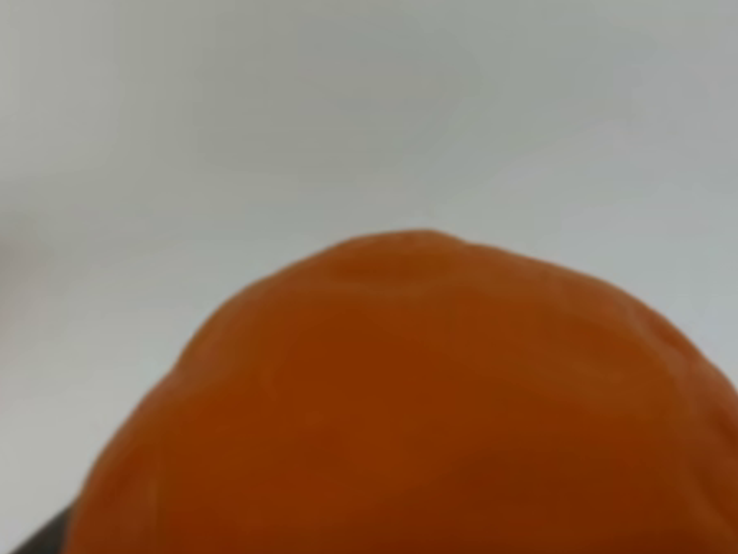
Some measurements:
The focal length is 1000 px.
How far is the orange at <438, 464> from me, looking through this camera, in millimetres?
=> Roughly 75 mm.
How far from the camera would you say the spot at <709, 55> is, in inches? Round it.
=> Roughly 9 in.
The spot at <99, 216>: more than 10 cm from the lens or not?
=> Yes.
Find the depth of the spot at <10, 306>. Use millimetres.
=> Roughly 233 mm.
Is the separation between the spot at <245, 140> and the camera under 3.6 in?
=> No.
